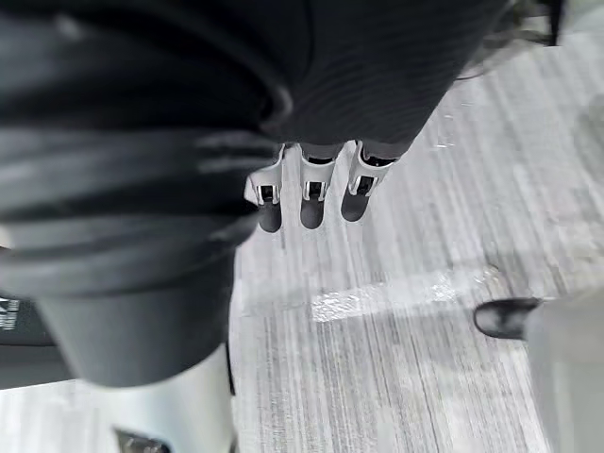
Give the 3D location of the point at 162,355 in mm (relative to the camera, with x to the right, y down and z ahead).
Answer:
(-29, 26, 64)

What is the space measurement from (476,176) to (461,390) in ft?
1.347

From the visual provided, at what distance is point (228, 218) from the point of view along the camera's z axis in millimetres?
63

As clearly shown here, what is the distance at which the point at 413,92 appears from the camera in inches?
2.70

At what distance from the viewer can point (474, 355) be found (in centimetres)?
50.6

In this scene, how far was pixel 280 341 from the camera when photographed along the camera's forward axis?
627 millimetres

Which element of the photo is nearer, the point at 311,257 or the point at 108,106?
the point at 108,106

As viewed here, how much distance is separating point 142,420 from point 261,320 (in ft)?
1.991

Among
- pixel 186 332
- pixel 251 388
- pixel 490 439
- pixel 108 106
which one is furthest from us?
pixel 251 388

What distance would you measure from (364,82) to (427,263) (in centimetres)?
56.7

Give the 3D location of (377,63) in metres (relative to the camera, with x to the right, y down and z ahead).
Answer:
(0.017, -0.036, 0.058)

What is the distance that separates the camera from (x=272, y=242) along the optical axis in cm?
69.4

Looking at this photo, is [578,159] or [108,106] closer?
[108,106]

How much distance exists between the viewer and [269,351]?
2.067 ft

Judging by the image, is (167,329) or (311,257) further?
(311,257)

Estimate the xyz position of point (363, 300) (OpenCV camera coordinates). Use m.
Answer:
(0.144, 0.127, 0.585)

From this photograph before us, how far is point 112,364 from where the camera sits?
6.1cm

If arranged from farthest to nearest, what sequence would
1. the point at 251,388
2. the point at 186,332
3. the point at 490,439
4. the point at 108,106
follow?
the point at 251,388, the point at 490,439, the point at 186,332, the point at 108,106

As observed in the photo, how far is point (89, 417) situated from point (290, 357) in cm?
63.7

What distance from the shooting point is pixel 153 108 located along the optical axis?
4.4 cm

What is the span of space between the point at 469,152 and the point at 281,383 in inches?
24.71

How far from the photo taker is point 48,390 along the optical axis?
0.891 metres

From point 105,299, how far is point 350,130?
0.237 feet
